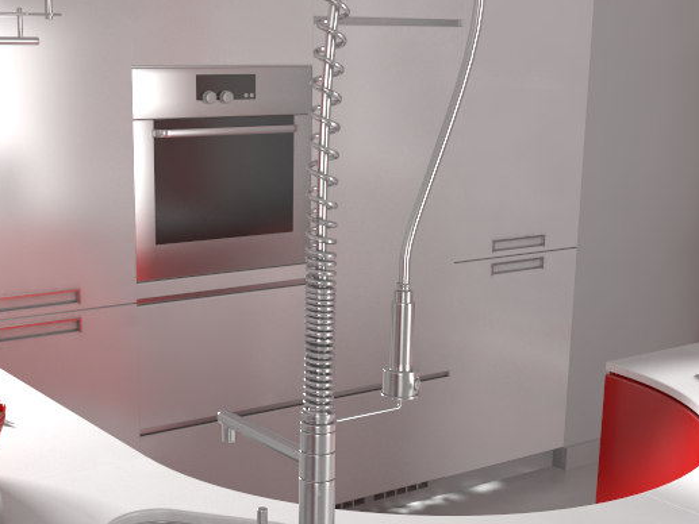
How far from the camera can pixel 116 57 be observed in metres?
3.22

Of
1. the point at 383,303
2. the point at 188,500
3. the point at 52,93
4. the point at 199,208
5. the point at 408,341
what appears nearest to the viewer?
the point at 408,341

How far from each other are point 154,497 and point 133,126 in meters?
1.61

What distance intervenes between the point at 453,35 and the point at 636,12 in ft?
2.87

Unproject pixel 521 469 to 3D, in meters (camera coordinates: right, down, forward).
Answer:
(0.65, 0.79, 4.53)

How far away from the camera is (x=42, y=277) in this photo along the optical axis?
318cm

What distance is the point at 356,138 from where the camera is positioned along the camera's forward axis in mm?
3751

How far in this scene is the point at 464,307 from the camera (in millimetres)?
4146

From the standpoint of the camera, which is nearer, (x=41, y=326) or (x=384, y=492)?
(x=41, y=326)

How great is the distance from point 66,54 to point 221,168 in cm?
57

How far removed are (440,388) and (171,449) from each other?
3.47ft

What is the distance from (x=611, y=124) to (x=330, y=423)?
3.34m

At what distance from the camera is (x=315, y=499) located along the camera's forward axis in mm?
1323

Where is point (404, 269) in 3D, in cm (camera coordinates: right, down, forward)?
(6, 1, 136)

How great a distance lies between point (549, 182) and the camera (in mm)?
4301

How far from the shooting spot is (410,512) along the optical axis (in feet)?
13.5

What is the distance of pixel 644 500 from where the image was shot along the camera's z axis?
1924mm

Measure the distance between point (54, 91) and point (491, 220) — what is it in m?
1.65

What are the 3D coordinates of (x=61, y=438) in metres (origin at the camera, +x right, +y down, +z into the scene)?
(-0.53, 0.32, 2.15)

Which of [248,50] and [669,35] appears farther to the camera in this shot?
[669,35]

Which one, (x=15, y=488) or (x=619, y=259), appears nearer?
(x=15, y=488)

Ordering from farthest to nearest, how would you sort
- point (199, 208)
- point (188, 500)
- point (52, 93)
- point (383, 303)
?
1. point (383, 303)
2. point (199, 208)
3. point (52, 93)
4. point (188, 500)

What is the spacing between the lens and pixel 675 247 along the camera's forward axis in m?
4.79
